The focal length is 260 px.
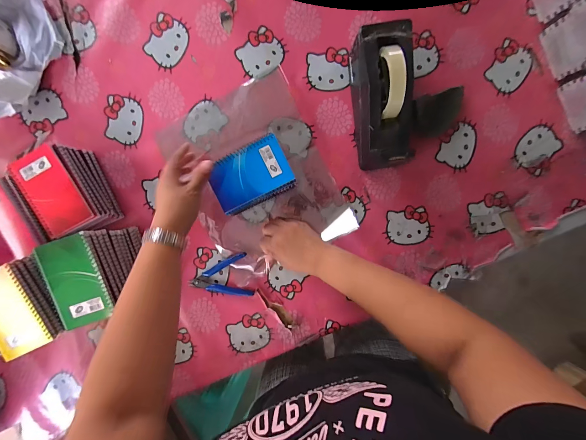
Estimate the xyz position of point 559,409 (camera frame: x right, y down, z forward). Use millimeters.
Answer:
(195, 139, 193)

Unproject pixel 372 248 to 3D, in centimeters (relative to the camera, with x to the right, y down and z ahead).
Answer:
(15.0, 5.4, 50.1)

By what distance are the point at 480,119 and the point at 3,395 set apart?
1.055 metres

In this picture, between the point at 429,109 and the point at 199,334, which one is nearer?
the point at 429,109

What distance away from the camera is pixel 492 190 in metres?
0.487

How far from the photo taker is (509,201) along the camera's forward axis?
0.486 metres

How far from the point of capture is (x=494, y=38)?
0.461 m

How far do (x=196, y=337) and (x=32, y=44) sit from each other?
23.47 inches

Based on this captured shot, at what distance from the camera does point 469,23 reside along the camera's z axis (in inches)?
18.23

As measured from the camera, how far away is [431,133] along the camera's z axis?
481 mm

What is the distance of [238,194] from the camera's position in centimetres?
44.0

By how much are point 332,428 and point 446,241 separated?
15.74 inches

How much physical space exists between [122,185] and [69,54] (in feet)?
0.798

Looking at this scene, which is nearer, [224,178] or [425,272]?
[224,178]

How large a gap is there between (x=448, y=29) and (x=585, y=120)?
0.276 metres

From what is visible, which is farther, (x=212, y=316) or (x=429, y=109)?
(x=212, y=316)

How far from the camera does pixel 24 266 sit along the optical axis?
1.316 feet

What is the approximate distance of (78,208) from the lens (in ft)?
1.381

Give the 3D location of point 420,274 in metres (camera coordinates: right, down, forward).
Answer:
(0.243, 0.104, 0.504)

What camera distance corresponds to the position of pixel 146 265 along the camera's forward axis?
0.337 m

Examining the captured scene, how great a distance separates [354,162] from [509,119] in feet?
0.935
